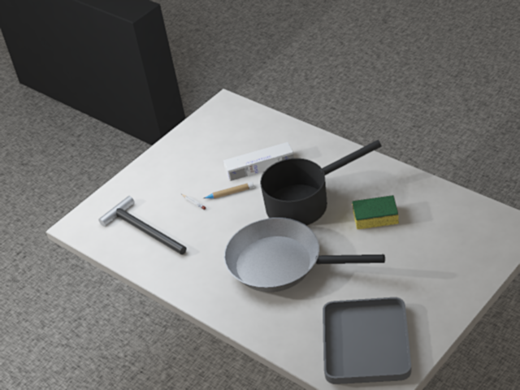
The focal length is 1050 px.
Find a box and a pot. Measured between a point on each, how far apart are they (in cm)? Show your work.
Box: at (256, 161), depth ≈ 287.5 cm
Pot: at (301, 185), depth ≈ 283.2 cm
Offset across the image ≈ 14.0 cm
Depth offset = 287.5 - 283.2 = 4.3 cm
Straight-line distance = √(offset across the image² + depth offset²) = √(14.0² + 4.3²) = 14.6 cm
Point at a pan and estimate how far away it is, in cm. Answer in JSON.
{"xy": [279, 254], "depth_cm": 265.1}
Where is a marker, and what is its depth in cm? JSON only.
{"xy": [230, 190], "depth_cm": 283.7}
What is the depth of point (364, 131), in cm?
400.8
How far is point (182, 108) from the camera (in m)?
4.055
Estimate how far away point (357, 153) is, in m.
2.735
